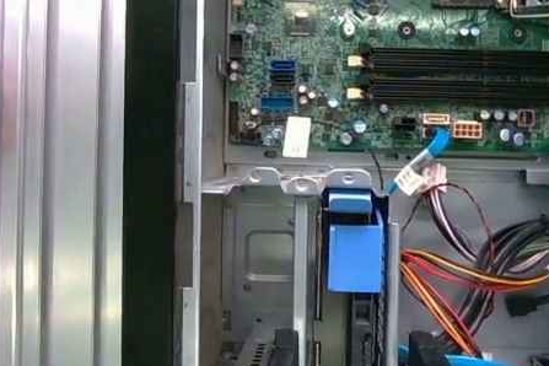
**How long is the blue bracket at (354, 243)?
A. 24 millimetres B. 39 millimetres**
B. 39 millimetres

